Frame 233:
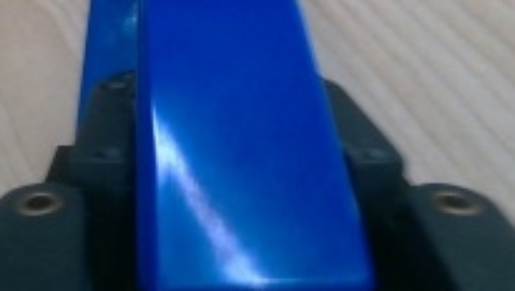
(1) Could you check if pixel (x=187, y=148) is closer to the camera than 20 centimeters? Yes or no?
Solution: Yes.
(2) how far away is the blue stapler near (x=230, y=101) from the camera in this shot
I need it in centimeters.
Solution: Approximately 7.8 centimeters.
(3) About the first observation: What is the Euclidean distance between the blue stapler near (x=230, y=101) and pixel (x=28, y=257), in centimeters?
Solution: Approximately 3.4 centimeters.
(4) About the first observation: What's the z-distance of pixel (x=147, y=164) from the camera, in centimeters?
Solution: Approximately 7.1 centimeters.
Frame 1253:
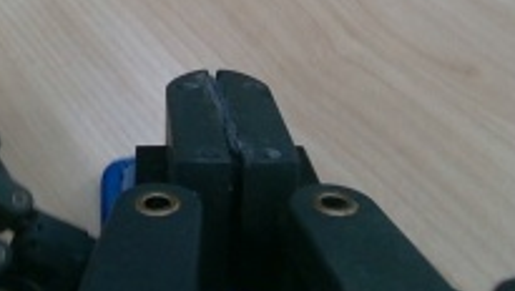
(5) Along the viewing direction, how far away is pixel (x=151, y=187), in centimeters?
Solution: Approximately 7.3 centimeters.
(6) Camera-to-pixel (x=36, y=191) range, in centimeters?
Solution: Approximately 22.5 centimeters.
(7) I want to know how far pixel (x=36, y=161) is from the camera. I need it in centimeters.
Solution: Approximately 23.2 centimeters.
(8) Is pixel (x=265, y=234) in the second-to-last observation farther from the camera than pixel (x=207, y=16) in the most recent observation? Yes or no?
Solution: No.
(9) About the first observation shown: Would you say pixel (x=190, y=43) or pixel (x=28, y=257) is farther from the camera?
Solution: Pixel (x=190, y=43).
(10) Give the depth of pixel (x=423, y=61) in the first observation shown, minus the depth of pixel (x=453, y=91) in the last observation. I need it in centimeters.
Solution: -13.1 centimeters.
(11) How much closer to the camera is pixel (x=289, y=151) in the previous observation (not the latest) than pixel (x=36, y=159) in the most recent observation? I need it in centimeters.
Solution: 15.8 centimeters.
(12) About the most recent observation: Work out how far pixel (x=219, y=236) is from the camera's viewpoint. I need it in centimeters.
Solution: Approximately 8.1 centimeters.
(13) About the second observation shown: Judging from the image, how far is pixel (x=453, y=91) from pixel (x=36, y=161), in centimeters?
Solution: Approximately 20.0 centimeters.
